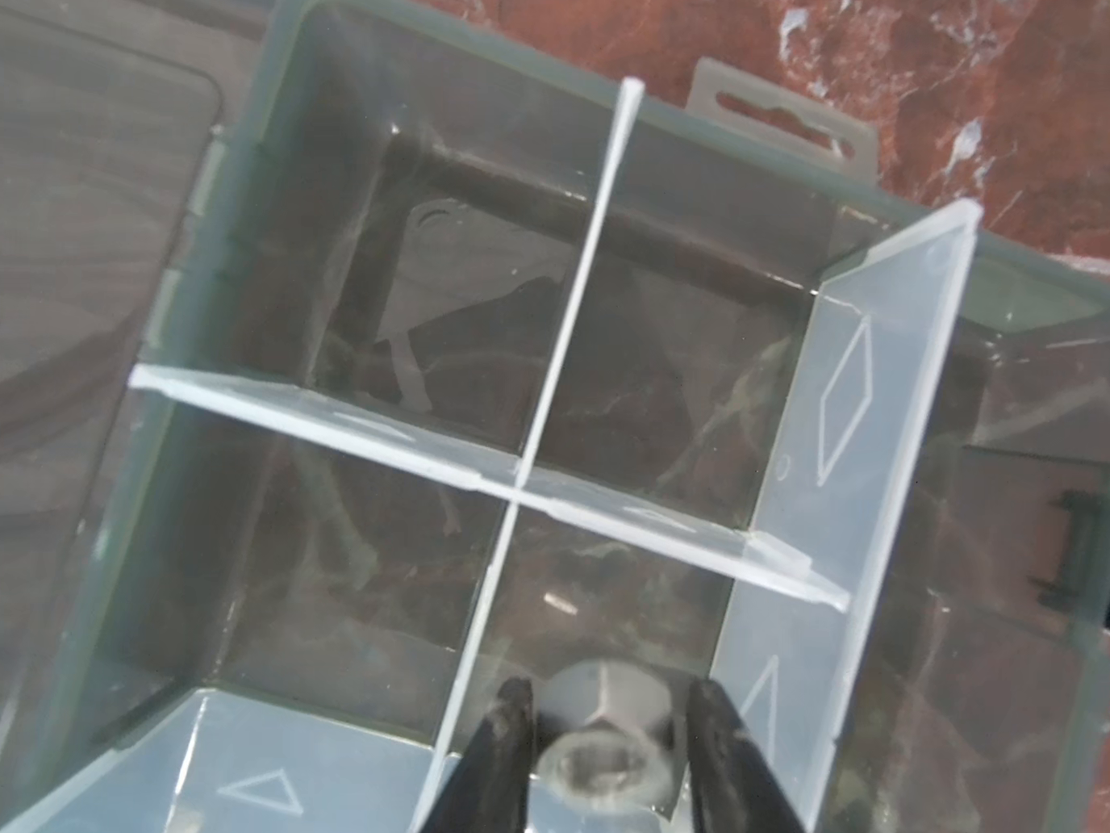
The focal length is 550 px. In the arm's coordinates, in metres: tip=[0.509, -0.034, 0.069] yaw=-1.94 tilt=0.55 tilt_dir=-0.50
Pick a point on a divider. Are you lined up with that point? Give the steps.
Divider: pixel (477, 618)
Spot straight below the gripper: (599, 706)
Gap right in the picture: about -0.028 m
Gap up in the picture: about -0.001 m
Picture right, in the arm's axes = (cos(yaw), sin(yaw)) = (cos(-1.94), sin(-1.94)) = (-0.361, -0.933)
Picture up, in the arm's axes = (-sin(yaw), cos(yaw)) = (0.933, -0.361)
Move = gap right * picture right + gap up * picture up = -0.028 * (-0.361, -0.933) + (-0.001) * (0.933, -0.361) = (0.009, 0.026) m
Target = tip + move = (0.509, -0.034) + (0.009, 0.026) = (0.518, -0.008) m
Distance to move = sqrt(0.009^2 + 0.026^2) = 0.028 m
Lined up (within 0.02 m)? 0.028 >= 0.02, so no
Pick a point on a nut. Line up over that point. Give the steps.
Nut: pixel (604, 751)
Spot straight below the gripper: (599, 706)
Gap right in the picture: about 0.001 m
Gap up in the picture: about -0.004 m
Picture right, in the arm's axes = (cos(yaw), sin(yaw)) = (cos(-1.94), sin(-1.94)) = (-0.361, -0.933)
Picture up, in the arm's axes = (-sin(yaw), cos(yaw)) = (0.933, -0.361)
Move = gap right * picture right + gap up * picture up = 0.001 * (-0.361, -0.933) + (-0.004) * (0.933, -0.361) = (-0.004, 0.001) m
Target = tip + move = (0.509, -0.034) + (-0.004, 0.001) = (0.505, -0.033) m
Distance to move = sqrt((-0.004)^2 + 0.001^2) = 0.004 m
Lined up already (within 0.02 m)? 0.004 < 0.02, so yes
